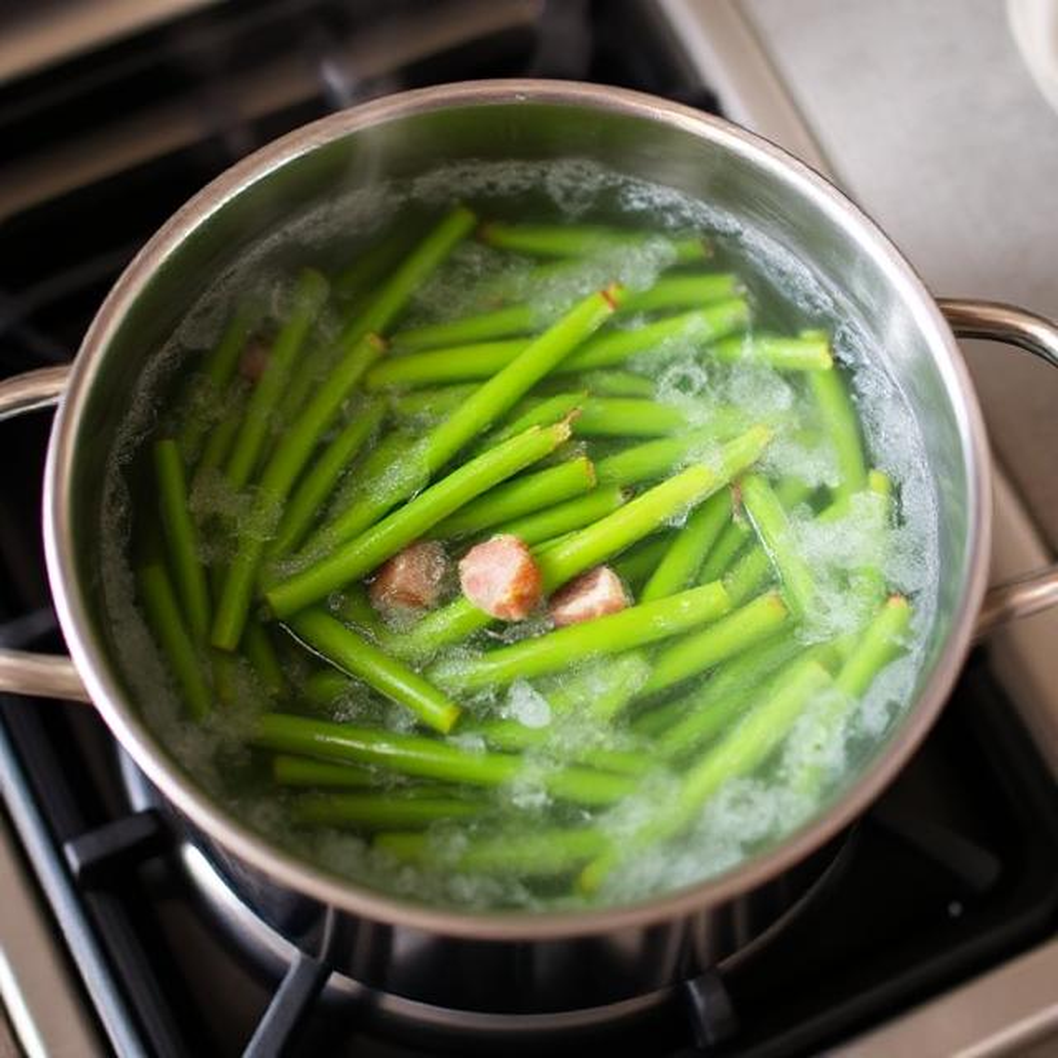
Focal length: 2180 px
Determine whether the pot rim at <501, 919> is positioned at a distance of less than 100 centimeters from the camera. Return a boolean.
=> True
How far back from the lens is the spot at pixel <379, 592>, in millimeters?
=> The range from the camera to the spot at pixel <379, 592> is 597 millimeters.
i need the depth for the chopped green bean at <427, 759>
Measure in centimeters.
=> Along the camera's viewing axis, the chopped green bean at <427, 759> is 56.6 centimeters out.
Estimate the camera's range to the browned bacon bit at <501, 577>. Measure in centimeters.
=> The camera sees the browned bacon bit at <501, 577> at a depth of 58.3 centimeters.
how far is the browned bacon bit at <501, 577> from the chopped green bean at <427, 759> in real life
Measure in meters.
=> The direct distance between the chopped green bean at <427, 759> and the browned bacon bit at <501, 577> works out to 0.053 meters.
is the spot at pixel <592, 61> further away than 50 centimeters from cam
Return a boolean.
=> True
